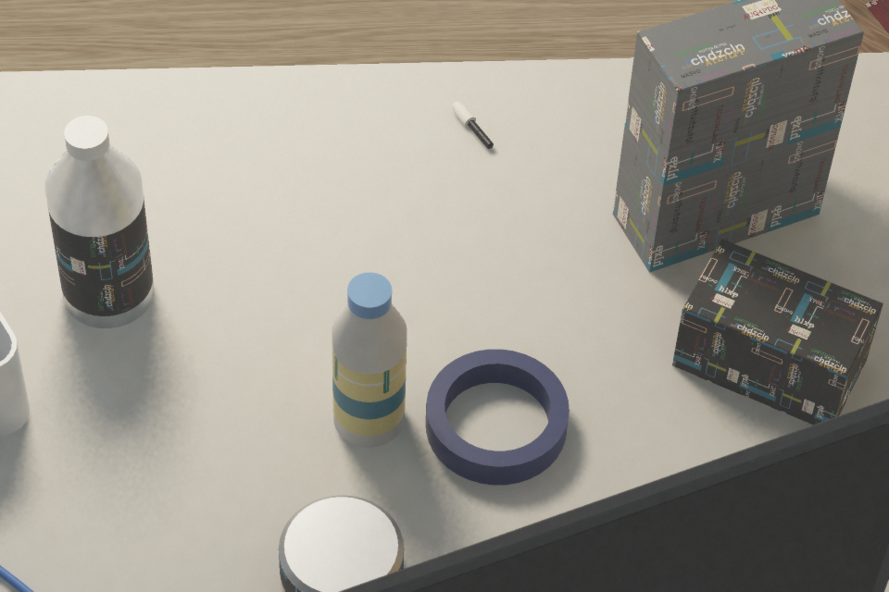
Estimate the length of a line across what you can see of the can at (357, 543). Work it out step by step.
Real size ≈ 8.4 cm
Edge pixels: (279, 543), (403, 543)
Apparent size = 403 - 279 = 124 px
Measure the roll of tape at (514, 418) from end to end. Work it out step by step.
Real size ≈ 10.1 cm
Edge pixels: (426, 408), (567, 425)
Apparent size = sqrt((567 - 426)^2 + (425 - 408)^2) = 142 px
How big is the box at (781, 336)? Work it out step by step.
Real size ≈ 13.7 cm
Edge pixels: (687, 299), (861, 369)
Apparent size = sqrt((861 - 687)^2 + (369 - 299)^2) = 188 px
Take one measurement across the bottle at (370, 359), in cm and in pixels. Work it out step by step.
Real size ≈ 5.0 cm
Edge pixels: (332, 359), (406, 359)
Apparent size = 406 - 332 = 74 px
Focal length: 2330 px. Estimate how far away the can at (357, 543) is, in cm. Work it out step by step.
Distance = focal length * real size / apparent size = 2330 * 8.4 / 124 = 157.8 cm
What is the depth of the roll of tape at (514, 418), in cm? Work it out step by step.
Distance = focal length * real size / apparent size = 2330 * 10.1 / 142 = 165.7 cm
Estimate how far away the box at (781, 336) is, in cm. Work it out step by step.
Distance = focal length * real size / apparent size = 2330 * 13.7 / 188 = 169.8 cm
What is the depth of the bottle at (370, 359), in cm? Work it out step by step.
Distance = focal length * real size / apparent size = 2330 * 5.0 / 74 = 157.4 cm
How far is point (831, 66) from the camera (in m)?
1.66
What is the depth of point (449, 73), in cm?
189.1
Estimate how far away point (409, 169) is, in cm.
182.7
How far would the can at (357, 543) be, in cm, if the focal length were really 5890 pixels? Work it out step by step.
Distance = focal length * real size / apparent size = 5890 * 8.4 / 124 = 399.0 cm
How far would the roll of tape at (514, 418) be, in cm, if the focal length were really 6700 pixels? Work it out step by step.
Distance = focal length * real size / apparent size = 6700 * 10.1 / 142 = 476.5 cm
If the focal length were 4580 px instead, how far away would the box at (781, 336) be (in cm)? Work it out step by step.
Distance = focal length * real size / apparent size = 4580 * 13.7 / 188 = 333.8 cm
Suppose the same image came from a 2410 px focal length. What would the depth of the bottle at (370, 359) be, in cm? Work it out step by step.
Distance = focal length * real size / apparent size = 2410 * 5.0 / 74 = 162.8 cm
